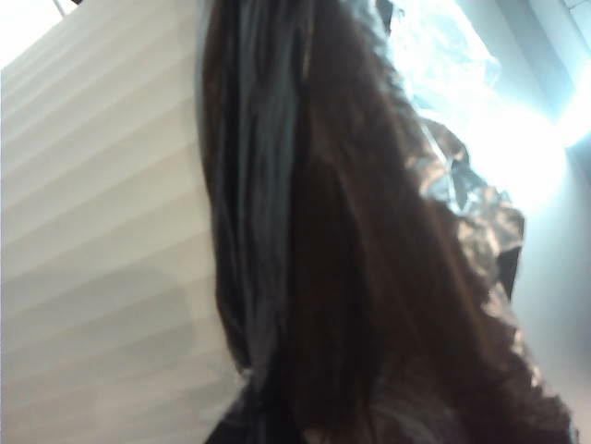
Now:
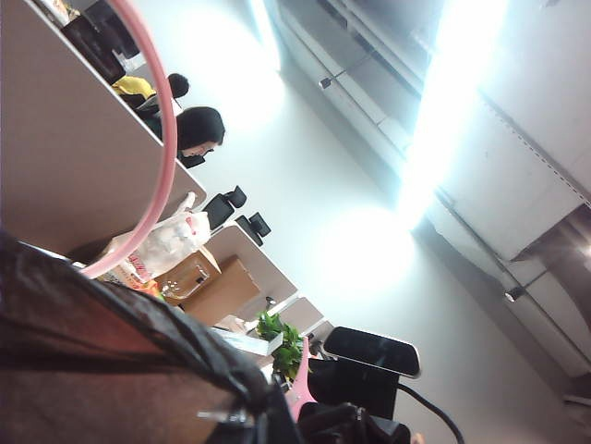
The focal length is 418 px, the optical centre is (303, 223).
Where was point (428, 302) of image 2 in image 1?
[564, 230]
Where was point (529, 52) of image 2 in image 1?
out of view
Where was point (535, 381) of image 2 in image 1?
out of view
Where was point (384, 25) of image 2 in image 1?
out of view
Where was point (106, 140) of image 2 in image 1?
out of view
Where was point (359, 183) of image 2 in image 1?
[523, 80]
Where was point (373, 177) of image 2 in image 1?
[543, 75]
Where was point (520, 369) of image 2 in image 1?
out of view
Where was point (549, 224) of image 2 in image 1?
out of view
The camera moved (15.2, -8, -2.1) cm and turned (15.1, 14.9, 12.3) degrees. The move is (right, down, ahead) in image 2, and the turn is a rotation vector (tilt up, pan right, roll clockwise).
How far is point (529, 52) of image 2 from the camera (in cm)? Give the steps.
Match in image 1: out of view, so can't triangulate
Depth by eye ≈ 236.9 cm
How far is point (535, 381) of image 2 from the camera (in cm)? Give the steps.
Match in image 1: out of view, so can't triangulate
Depth by eye ≈ 469.6 cm
